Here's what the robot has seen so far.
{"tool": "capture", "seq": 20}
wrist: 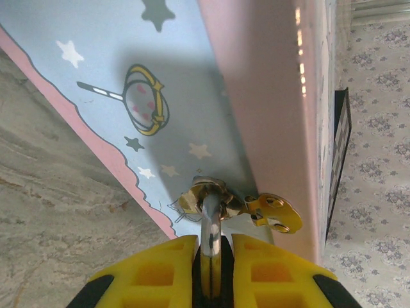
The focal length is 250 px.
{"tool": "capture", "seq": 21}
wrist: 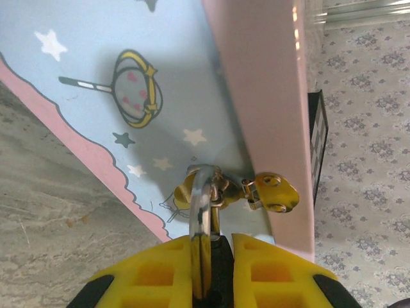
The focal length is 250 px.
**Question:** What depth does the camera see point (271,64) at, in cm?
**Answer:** Somewhere near 5.6 centimeters.

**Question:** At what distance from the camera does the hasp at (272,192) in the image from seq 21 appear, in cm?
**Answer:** 8.3 centimeters, roughly.

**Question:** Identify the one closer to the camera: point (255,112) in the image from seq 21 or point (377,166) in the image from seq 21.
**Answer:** Should be point (255,112) in the image from seq 21.

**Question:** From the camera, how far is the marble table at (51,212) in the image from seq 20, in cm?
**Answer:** It's roughly 10.6 centimeters from the lens.

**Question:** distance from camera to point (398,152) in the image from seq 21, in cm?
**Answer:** About 55.0 centimeters.

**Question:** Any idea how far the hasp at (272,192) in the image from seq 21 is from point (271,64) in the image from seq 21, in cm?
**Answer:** I get 4.3 centimeters.

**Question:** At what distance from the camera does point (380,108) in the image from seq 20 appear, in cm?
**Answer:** I'd estimate 58.9 centimeters.

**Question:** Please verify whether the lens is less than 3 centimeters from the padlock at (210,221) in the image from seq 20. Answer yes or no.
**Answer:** no

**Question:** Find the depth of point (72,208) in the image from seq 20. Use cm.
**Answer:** 11.4 centimeters.

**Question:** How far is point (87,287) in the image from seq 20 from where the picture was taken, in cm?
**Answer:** Depth: 5.9 centimeters.

